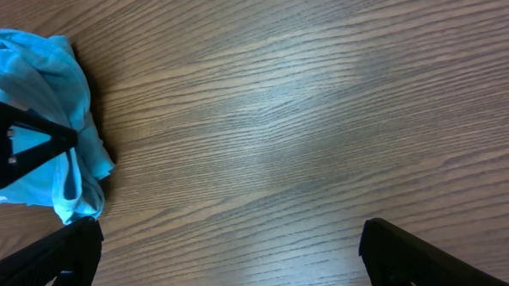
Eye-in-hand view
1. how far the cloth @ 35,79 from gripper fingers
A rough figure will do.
12in.
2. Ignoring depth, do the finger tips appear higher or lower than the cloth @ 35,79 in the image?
Lower.
